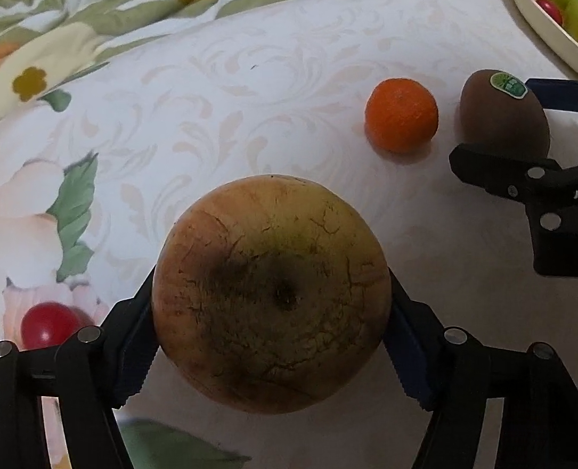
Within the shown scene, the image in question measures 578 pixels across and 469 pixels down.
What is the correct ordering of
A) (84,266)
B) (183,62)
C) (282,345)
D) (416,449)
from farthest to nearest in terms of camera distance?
(183,62) > (84,266) > (416,449) > (282,345)

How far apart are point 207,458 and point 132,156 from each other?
0.494 ft

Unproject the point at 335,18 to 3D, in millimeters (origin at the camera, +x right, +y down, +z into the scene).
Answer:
(34, -145, 187)

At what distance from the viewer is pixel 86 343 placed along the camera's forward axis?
6.9 cm

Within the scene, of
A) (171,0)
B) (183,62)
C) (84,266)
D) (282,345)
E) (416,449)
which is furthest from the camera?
(171,0)

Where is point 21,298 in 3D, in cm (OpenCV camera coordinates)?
(-14.0, 4.1, 12.9)

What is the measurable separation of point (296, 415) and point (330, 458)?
0.03 metres

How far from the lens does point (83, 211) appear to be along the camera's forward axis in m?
0.14

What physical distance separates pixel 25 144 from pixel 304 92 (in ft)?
0.60

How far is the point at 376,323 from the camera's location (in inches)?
3.32

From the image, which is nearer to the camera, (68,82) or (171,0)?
(68,82)

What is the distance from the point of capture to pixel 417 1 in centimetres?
19.7

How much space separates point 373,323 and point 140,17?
1.917 ft

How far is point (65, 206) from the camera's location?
0.14 meters

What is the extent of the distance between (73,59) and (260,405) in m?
0.58

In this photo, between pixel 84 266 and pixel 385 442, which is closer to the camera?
pixel 385 442

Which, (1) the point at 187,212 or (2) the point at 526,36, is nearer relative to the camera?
(1) the point at 187,212

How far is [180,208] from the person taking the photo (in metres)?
0.15

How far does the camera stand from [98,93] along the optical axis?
6.57 inches

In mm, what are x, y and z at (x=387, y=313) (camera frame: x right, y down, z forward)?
(28, 23, 88)

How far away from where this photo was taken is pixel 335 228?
84 millimetres

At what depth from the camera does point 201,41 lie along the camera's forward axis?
17.9cm

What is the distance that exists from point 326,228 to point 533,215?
0.239 feet
